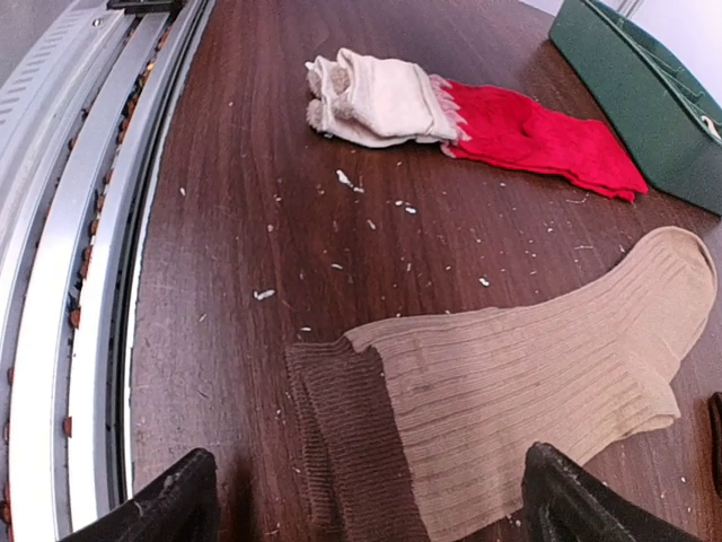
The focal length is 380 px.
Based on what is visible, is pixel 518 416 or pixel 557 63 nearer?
pixel 518 416

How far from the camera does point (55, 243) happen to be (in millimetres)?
131

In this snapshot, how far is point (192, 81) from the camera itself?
0.660 ft

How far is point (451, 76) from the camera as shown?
0.272 m

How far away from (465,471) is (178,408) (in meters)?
0.107

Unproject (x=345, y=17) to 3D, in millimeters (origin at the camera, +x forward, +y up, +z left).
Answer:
(286, 220, 18)

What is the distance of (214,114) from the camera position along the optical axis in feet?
0.626

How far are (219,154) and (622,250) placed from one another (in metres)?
0.261

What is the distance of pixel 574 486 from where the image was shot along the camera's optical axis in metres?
0.066

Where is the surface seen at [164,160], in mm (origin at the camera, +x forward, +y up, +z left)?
(167, 53, 100)

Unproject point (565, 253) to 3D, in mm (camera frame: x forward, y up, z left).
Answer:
(206, 9, -118)

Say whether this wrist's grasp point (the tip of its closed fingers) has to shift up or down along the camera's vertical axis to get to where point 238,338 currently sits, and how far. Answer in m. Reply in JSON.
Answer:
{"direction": "up", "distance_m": 0.029}

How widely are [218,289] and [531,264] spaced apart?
0.156 m

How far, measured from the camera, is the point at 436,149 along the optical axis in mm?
219

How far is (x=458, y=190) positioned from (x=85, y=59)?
0.266m

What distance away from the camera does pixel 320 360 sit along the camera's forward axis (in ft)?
0.447

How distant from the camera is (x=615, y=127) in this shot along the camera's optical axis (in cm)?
31.7

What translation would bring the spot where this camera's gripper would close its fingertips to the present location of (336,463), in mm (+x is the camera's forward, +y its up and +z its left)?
(23, -10, 11)

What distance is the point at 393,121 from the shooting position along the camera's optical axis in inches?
7.86

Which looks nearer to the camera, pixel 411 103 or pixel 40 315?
pixel 40 315

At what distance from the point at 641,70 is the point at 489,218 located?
10.40 inches

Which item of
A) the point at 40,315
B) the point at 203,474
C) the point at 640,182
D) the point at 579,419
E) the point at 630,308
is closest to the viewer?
the point at 203,474

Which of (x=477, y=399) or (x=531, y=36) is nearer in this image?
(x=477, y=399)

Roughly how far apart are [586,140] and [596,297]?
0.150 meters

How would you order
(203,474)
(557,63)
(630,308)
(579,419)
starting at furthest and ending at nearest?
(557,63), (630,308), (579,419), (203,474)

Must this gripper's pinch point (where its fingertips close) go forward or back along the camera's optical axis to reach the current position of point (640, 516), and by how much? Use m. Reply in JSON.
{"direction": "back", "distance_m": 0.042}

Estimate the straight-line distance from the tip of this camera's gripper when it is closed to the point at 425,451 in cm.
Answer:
4.2
